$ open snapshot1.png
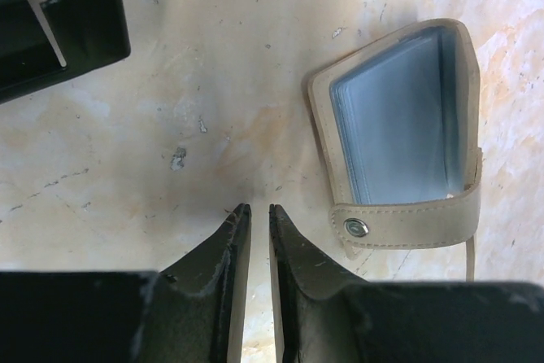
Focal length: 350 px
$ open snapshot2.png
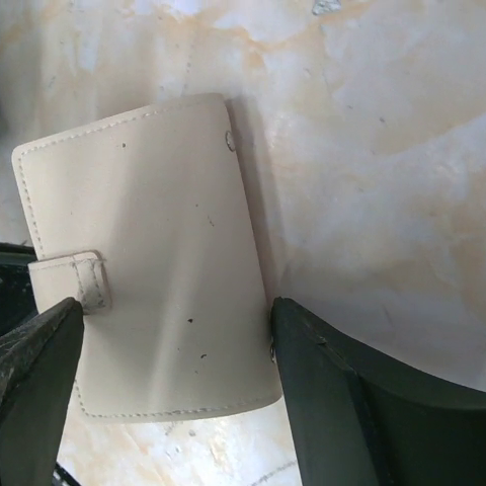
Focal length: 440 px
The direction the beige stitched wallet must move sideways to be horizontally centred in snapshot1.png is left.
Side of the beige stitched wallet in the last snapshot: left.
